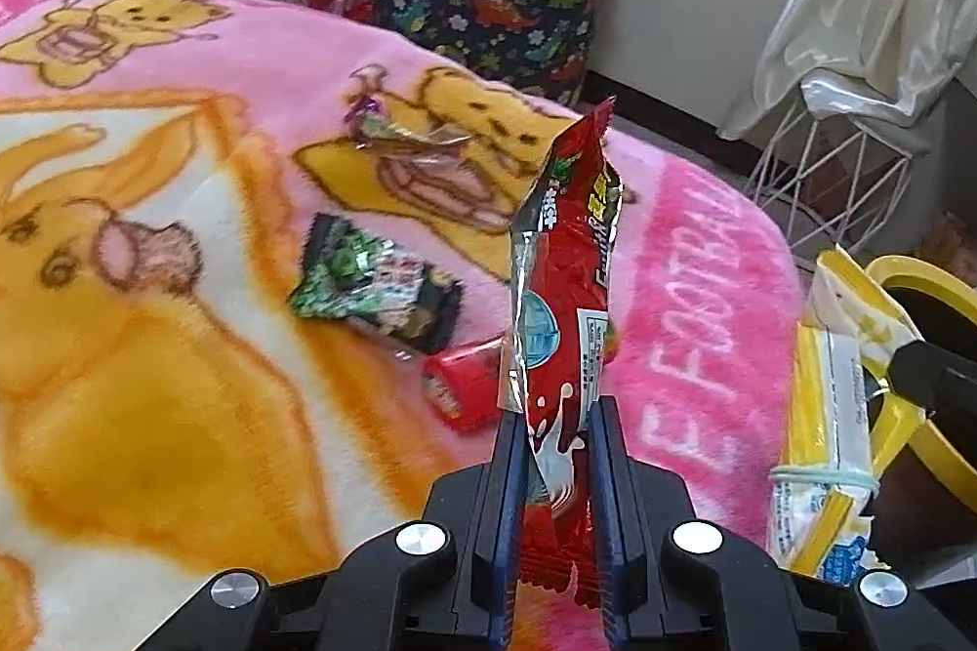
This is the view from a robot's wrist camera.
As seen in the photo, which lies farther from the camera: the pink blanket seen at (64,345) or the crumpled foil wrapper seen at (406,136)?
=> The crumpled foil wrapper is farther.
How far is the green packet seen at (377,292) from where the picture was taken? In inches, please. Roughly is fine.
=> Roughly 10 in.
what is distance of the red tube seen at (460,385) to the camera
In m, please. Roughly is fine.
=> The depth is 0.23 m.
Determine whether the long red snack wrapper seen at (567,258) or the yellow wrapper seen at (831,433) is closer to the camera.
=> Going with the long red snack wrapper.
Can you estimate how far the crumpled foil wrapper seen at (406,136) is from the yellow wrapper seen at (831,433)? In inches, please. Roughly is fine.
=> My estimate is 11 in.
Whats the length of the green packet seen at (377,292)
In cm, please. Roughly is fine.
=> It's about 8 cm long.
